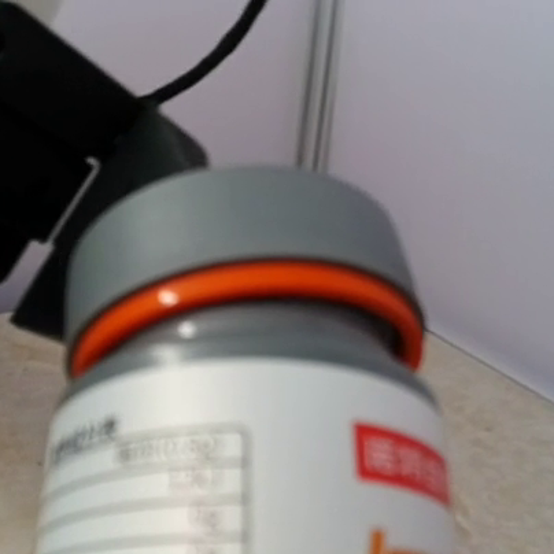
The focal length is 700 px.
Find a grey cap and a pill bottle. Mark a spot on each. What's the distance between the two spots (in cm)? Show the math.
Grey cap: pixel (188, 222), depth ≈ 8.1 cm
Pill bottle: pixel (246, 494), depth ≈ 6.3 cm
Gap in the image plane ≈ 2.8 cm
Depth gap = 8.1 - 6.3 = 1.8 cm
Distance = √(gap in the image plane² + depth gap²) = √(2.8² + 1.8²) = 3.3 cm
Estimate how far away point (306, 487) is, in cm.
6.4
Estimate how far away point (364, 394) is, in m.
0.07
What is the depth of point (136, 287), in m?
0.08
